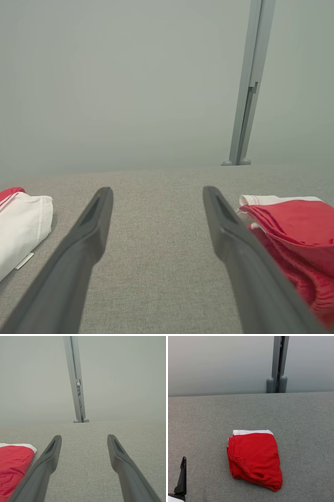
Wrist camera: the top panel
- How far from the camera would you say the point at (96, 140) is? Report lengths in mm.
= 749
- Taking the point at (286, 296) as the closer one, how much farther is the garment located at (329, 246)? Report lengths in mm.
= 115
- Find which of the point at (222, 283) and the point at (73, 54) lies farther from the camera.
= point at (73, 54)
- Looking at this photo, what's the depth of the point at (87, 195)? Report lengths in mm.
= 401
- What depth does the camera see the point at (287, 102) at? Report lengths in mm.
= 758
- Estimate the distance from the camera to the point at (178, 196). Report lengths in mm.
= 389
